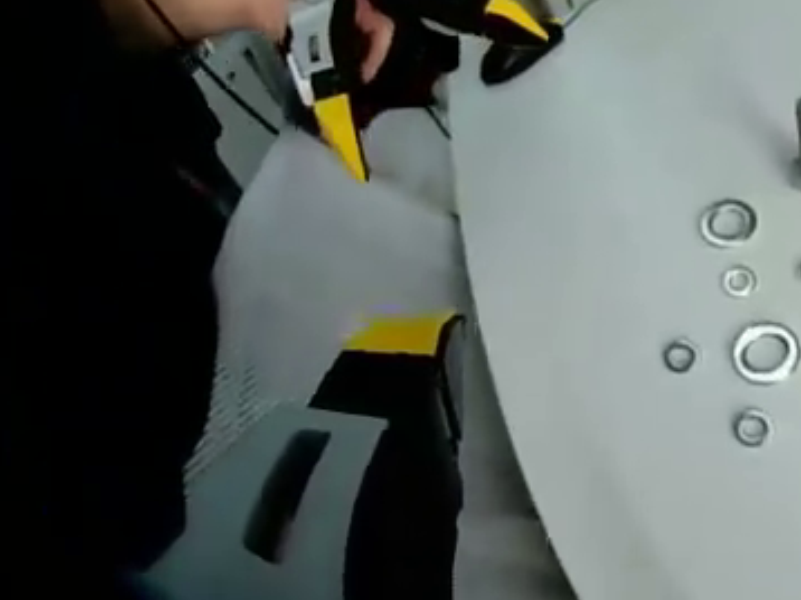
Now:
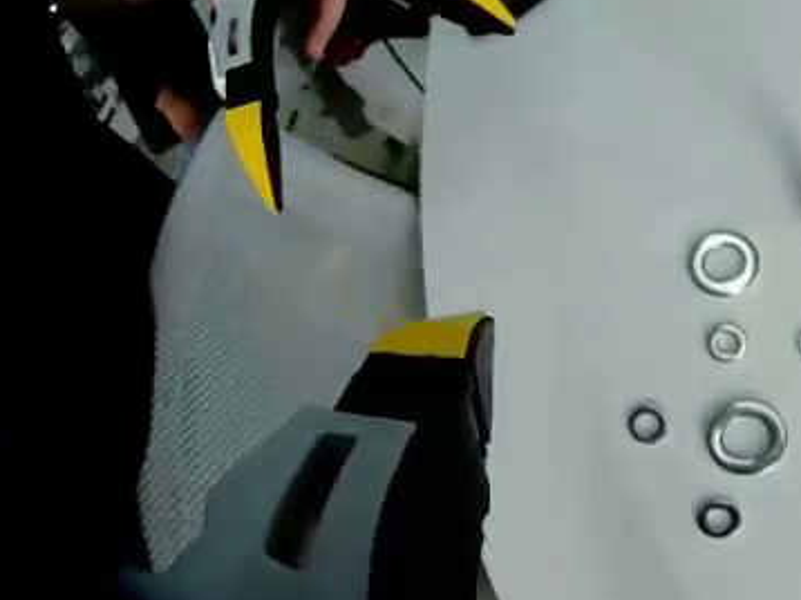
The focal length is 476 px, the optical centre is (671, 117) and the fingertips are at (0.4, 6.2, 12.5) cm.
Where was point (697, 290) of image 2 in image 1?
[708, 246]
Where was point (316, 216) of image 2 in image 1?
[371, 226]
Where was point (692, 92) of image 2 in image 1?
[687, 101]
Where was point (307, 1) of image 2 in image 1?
[359, 35]
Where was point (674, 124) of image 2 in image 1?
[675, 126]
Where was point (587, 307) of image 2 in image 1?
[617, 272]
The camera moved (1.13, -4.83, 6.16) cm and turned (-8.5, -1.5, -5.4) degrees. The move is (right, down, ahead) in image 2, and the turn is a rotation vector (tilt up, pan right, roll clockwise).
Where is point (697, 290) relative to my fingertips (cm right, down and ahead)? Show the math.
Match in image 1: (708, 246)
Lens distortion: small
Without the rotation = (708, 246) rotated by (8.5, 1.5, 5.4) degrees = (711, 176)
Disparity in y = 176 - 290 = -114 px
Pixels from centre = 176 - 117 = 59 px
Depth = (focal length · move down - pixels from centre · move ahead) / disparity = (476 · (-4.83) - 59 · 6.16) / (-114) = (-2299.08 - 363.44) / (-114) = -2662.52 / (-114) = 23.4 cm
Right of the camera ≈ 1.3 cm
Down from the camera ≈ 8.9 cm
Offset = (right, down, depth) - fingertips = (1.3, 8.9, 23.4) - (0.4, 6.2, 12.5) = (0.9, 2.7, 10.9) cm
Would closing now pinch that exact spot? no
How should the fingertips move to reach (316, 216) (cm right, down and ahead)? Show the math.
Match in image 1: (371, 226)
Lens distortion: too large to triangulate
Estimated depth ≈ 23.3 cm
Right of the camera ≈ -22.3 cm
Down from the camera ≈ 6.2 cm
Offset = (right, down, depth) - fingertips = (-22.3, 6.2, 23.3) - (0.4, 6.2, 12.5) = (-22.7, 0.0, 10.8) cm
Would closing now pinch that exact spot? no
